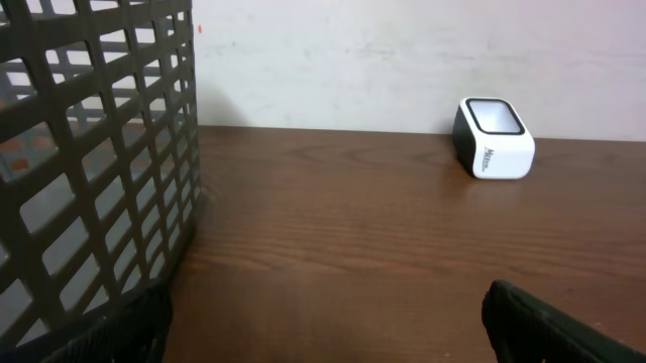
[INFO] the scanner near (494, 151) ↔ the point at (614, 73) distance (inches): 12.4
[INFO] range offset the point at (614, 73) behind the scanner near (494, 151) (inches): 4.0
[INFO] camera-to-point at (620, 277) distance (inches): 12.9
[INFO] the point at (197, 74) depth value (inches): 22.5
